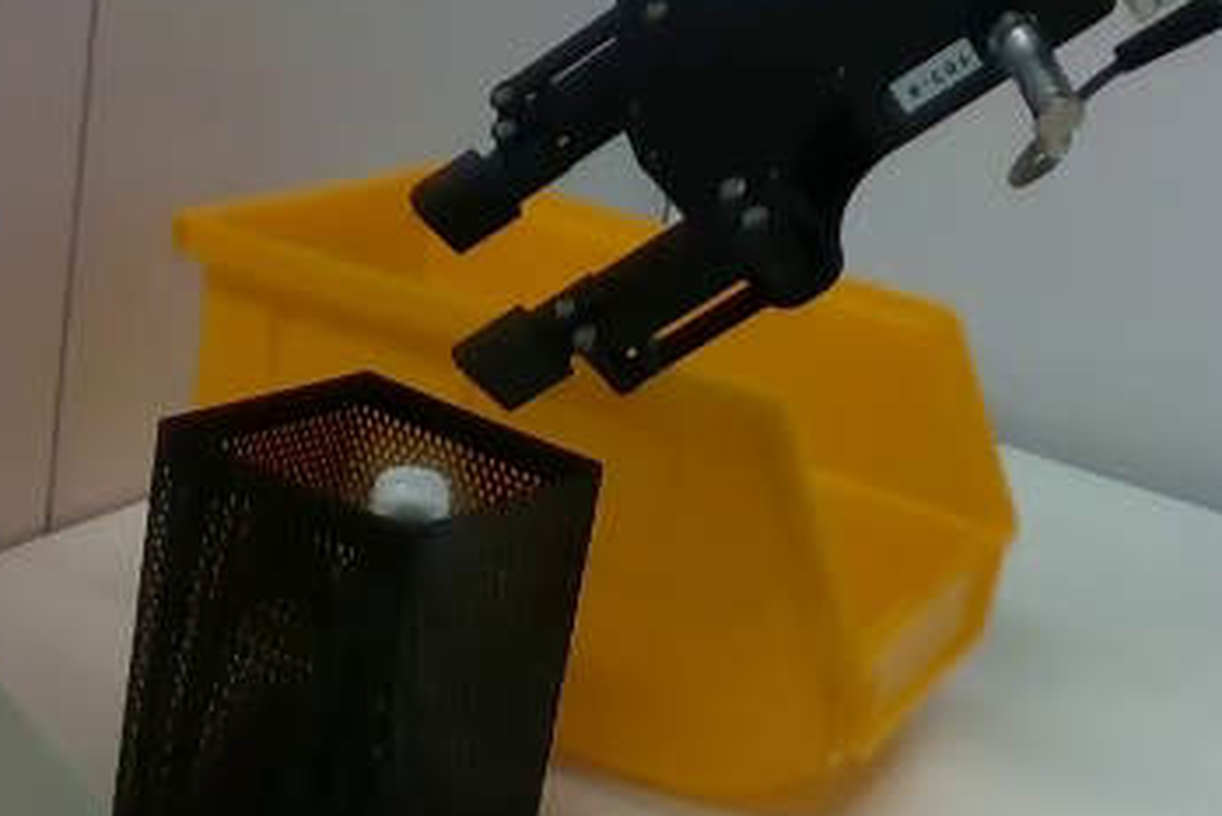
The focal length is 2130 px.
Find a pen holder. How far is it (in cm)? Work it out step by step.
Location: (358, 667)
Endpoints: (135, 640), (555, 721)
Size in the image = √((555 - 135)² + (721 - 640)²) = 428 px
Actual size ≈ 9.7 cm
Distance from the camera = focal length · actual size / size in the image = 2130 · 9.7 / 428 = 48.3 cm
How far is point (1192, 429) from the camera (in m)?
0.94
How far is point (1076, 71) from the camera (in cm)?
91.7
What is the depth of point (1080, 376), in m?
0.95
